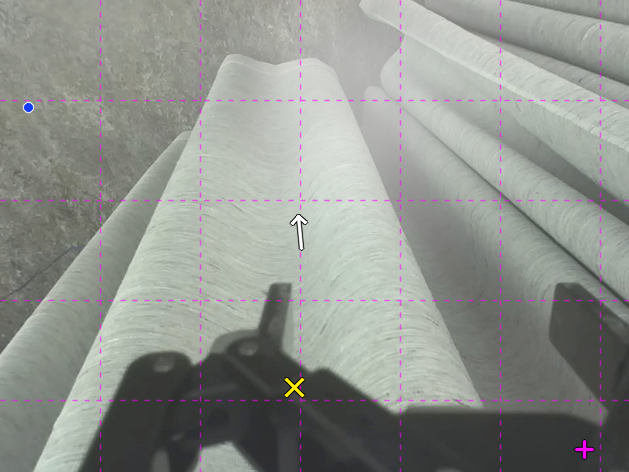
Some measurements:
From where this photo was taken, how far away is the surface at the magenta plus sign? ~85 millimeters
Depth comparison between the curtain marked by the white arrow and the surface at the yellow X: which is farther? the curtain marked by the white arrow
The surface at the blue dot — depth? ~1435 millimeters
